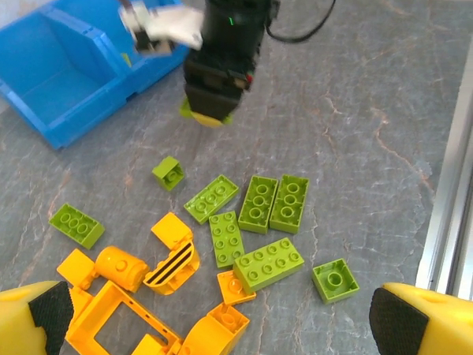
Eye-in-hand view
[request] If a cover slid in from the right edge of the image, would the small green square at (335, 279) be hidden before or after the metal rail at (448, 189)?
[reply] After
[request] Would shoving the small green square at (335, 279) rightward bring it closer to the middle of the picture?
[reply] No
